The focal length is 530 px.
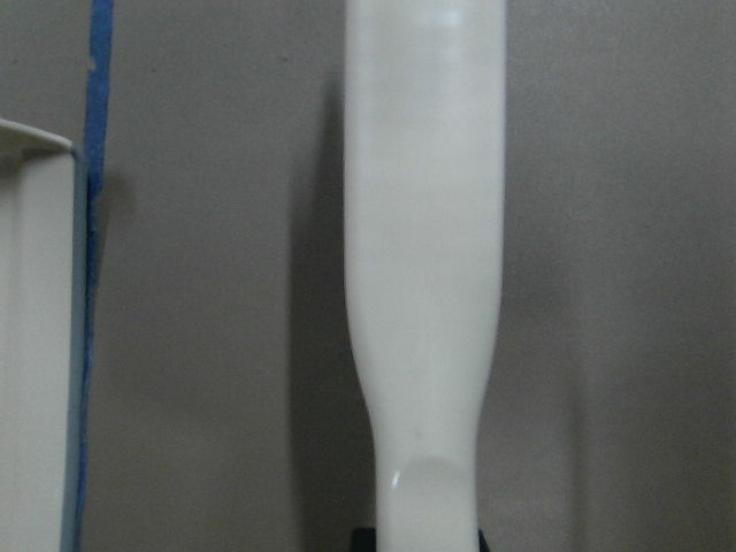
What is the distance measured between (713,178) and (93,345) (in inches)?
10.54

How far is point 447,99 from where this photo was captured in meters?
0.123

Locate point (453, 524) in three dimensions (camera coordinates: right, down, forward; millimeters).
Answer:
(19, 57, 120)

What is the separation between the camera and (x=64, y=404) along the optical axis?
0.729 ft

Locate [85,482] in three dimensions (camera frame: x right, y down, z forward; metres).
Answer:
(-0.118, 0.087, 0.221)

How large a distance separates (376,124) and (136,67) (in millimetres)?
157

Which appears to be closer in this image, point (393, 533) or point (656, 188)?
point (393, 533)

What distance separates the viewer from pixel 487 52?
0.126 m

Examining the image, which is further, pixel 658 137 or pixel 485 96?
pixel 658 137

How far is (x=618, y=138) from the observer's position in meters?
0.221

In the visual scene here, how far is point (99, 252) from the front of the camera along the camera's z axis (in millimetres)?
227

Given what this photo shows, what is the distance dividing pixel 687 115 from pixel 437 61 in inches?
6.03

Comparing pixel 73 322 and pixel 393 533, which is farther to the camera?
pixel 73 322

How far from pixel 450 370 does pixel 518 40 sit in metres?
0.165

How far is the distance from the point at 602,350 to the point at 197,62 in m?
0.209

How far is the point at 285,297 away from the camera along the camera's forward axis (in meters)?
0.223

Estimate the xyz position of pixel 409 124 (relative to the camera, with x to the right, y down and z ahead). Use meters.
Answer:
(0.009, -0.035, 0.123)

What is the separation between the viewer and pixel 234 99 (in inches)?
8.97

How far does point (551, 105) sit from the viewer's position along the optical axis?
0.731ft

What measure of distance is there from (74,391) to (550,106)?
23.3 cm

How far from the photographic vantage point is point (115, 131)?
0.229 meters
